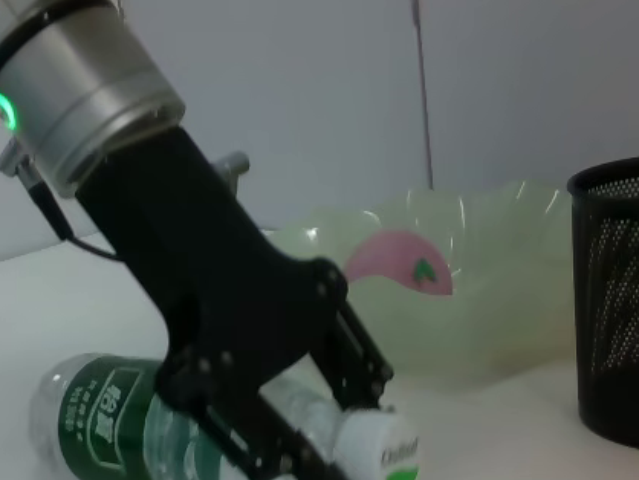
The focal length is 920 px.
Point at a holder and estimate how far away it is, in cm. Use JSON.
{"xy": [630, 297], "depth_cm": 36.7}
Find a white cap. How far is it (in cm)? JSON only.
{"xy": [379, 451], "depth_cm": 31.6}
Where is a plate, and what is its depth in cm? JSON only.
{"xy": [463, 297], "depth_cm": 44.7}
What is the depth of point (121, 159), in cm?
30.1
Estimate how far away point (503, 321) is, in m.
0.474
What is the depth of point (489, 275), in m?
0.451
